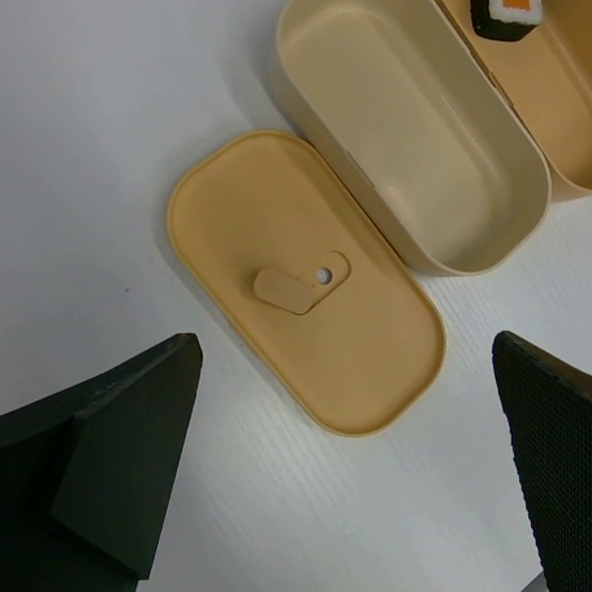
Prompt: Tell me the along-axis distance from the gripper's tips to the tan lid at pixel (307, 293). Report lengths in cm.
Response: 10.2 cm

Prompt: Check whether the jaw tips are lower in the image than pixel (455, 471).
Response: no

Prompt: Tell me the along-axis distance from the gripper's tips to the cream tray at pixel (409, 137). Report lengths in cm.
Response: 19.8 cm

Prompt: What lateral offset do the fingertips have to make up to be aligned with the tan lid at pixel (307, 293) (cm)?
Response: left by 2.0 cm

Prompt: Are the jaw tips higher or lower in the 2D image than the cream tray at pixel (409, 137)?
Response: lower

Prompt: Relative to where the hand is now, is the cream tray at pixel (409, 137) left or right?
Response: right

